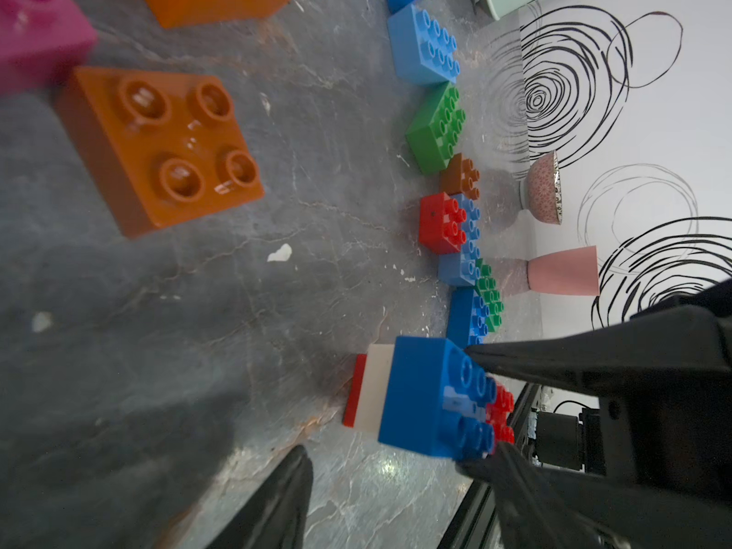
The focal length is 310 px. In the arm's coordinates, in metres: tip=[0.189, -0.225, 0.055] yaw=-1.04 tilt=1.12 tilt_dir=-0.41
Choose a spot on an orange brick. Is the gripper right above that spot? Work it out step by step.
Orange brick: at (151, 126)
Where the gripper would land: (399, 451)
Offset right in the image ≈ -0.058 m
Offset up in the image ≈ 0.078 m
Image right, in the arm's axes = (cos(yaw), sin(yaw)) = (cos(-1.04), sin(-1.04)) = (0.506, -0.862)
Image up, in the arm's axes = (-sin(yaw), cos(yaw)) = (0.862, 0.506)
Move = offset right × image right + offset up × image up = -0.058 × (0.506, -0.862) + 0.078 × (0.862, 0.506) = (0.038, 0.089) m
New position = tip + move = (0.189, -0.225) + (0.038, 0.089) = (0.227, -0.136) m
Distance to move = √(0.038² + 0.089²) = 0.097 m
Lined up (within 0.02 m)? 0.097 ≥ 0.02, so no
